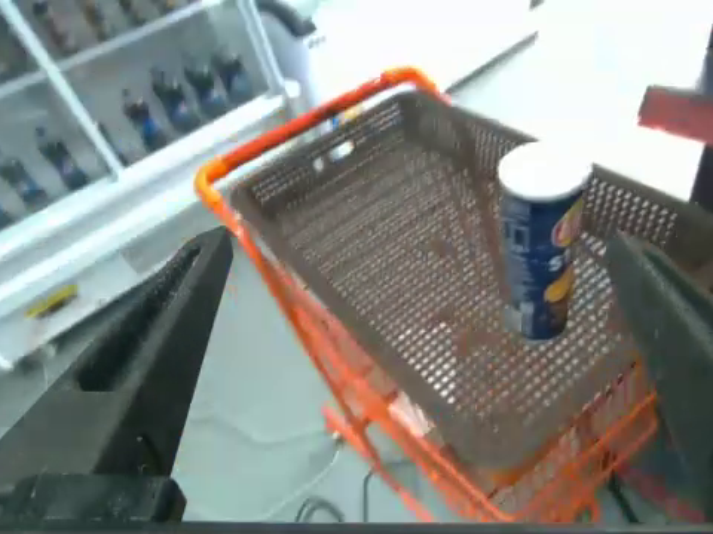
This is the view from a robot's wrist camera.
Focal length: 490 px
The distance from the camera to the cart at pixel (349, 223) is 715 millimetres.
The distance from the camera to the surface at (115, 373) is 91 millimetres.
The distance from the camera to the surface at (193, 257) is 117 millimetres.
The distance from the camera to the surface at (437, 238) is 651 millimetres.
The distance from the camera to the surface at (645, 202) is 515 millimetres.
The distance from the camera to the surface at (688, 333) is 88 millimetres.
